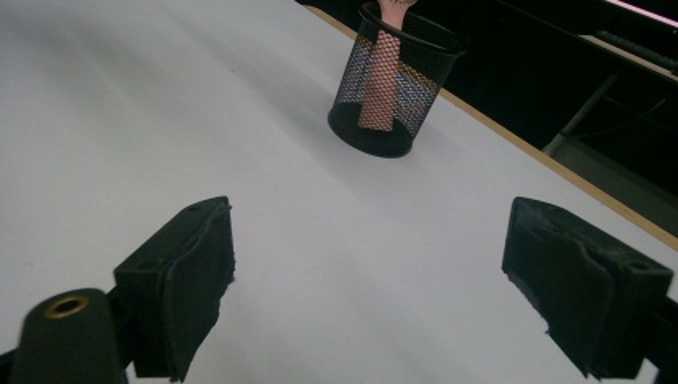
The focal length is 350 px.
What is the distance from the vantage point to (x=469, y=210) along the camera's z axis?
0.908ft

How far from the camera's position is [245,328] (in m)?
0.15

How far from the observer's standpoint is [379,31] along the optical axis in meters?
0.25

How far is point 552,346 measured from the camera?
199 millimetres

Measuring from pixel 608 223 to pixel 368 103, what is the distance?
271 millimetres

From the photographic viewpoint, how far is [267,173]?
0.23 m

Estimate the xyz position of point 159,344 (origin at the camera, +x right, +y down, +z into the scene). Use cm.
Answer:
(-3.2, 2.7, 6.1)

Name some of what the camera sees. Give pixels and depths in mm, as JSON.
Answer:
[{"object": "cup", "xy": [392, 88], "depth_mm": 263}]

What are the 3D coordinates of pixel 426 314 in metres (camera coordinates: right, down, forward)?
(0.048, 0.066, 0.187)

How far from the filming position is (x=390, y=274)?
20.0cm

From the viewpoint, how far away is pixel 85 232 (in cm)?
16.1

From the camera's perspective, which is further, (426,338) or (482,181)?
(482,181)

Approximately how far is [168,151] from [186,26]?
222 millimetres

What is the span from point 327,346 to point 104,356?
12.2 centimetres

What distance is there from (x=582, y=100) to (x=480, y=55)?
0.50 metres

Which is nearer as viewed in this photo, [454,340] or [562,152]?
[454,340]

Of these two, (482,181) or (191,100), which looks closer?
(191,100)

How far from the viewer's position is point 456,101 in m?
0.53
